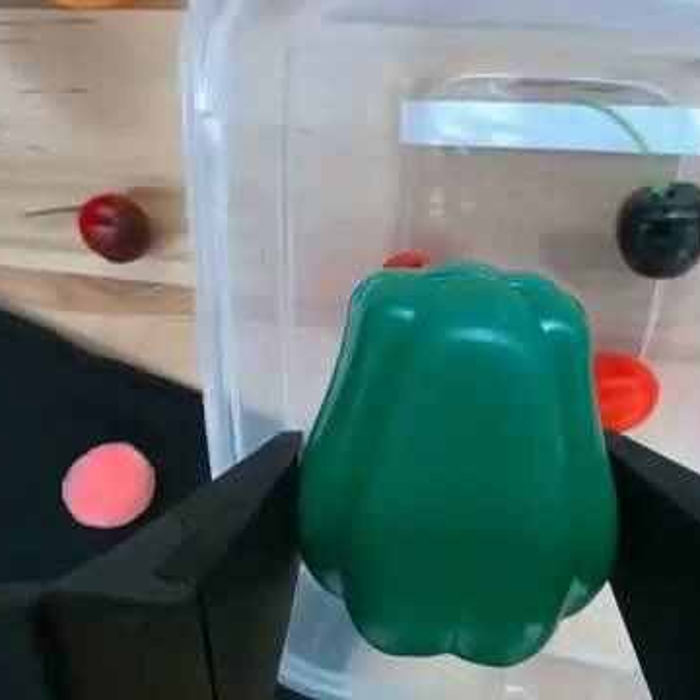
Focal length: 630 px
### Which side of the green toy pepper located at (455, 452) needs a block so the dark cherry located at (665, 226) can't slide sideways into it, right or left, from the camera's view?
Right

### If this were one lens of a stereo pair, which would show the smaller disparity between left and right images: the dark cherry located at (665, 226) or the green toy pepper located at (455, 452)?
The dark cherry

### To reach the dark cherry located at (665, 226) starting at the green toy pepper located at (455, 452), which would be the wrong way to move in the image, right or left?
Left

